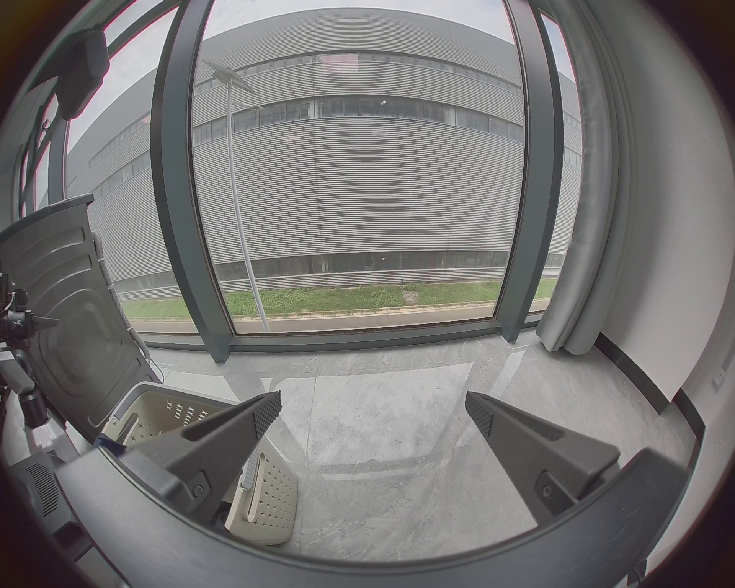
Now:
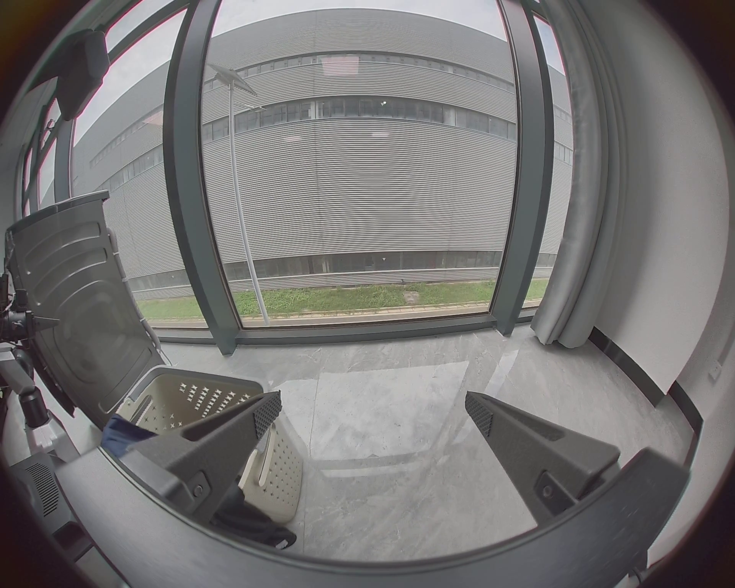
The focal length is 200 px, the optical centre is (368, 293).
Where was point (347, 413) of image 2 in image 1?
[344, 428]
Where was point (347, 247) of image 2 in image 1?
[345, 250]
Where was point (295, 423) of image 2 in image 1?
[290, 438]
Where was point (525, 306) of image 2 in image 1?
[531, 310]
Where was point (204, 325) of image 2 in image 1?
[196, 331]
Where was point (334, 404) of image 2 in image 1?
[331, 417]
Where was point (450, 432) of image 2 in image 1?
[454, 450]
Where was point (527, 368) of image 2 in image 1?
[533, 377]
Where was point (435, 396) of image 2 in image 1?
[438, 409]
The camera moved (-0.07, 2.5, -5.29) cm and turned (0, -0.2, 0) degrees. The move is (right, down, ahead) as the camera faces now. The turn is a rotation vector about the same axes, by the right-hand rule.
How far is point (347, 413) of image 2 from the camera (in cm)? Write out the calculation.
Match in image 1: (344, 428)
Lens distortion: too large to triangulate
Depth: about 63.2 cm
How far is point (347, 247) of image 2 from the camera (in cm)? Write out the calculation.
Match in image 1: (345, 250)
Lens distortion: small
With the camera's turn undone = (345, 250) rotated by (0, 0.2, 0) degrees = (346, 250)
Parallax in y = 250 - 247 = 3 px, too small to triangulate
Depth: about 85.0 cm
